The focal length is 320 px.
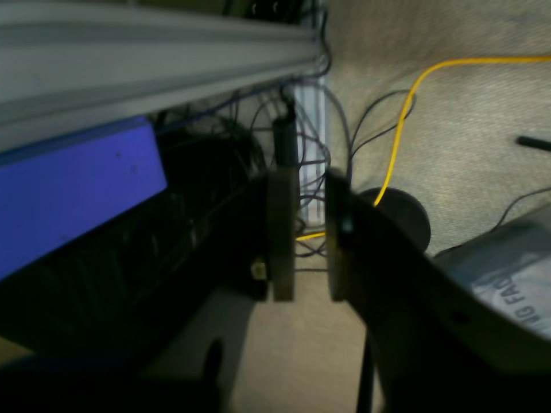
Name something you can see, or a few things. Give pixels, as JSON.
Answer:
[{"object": "yellow cable", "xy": [398, 131]}]

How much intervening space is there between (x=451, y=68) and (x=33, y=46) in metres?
0.61

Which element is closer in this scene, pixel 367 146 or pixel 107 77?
pixel 107 77

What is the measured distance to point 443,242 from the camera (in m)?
0.69

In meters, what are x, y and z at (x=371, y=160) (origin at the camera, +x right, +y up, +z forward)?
(0.210, 0.101, 0.669)

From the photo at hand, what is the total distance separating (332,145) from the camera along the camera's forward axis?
0.68 meters

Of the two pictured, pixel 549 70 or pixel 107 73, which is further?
pixel 549 70

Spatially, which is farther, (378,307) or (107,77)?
(107,77)

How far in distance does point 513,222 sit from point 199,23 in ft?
2.25

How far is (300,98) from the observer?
641 millimetres

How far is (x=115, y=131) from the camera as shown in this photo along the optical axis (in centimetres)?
16.9

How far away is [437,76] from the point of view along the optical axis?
55.2 cm

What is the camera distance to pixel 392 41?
1.824ft

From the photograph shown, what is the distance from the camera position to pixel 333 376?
41.85 inches

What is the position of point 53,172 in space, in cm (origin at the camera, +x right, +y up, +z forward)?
(-9.3, 1.4, 14.2)

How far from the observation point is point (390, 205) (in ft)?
2.27

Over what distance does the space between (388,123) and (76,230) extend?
0.60m

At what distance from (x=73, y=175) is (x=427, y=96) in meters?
0.60
